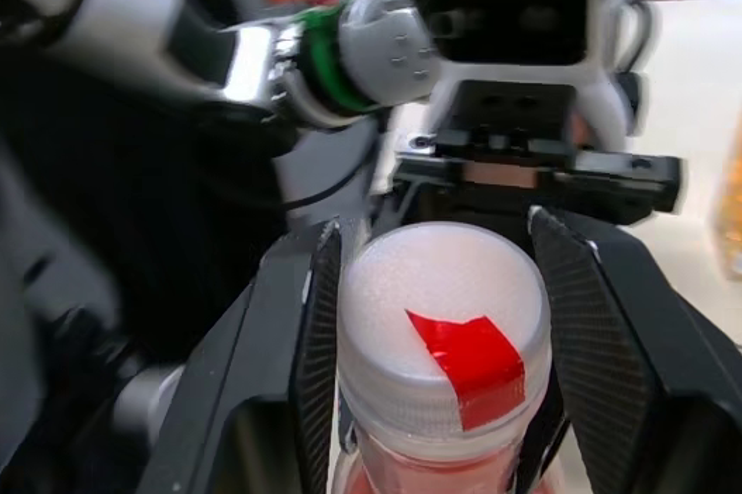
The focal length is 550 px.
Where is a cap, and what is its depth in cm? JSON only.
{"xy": [444, 337], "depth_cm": 8.5}
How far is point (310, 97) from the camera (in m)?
0.287
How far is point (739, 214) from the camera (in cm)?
30.1
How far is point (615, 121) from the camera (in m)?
0.172
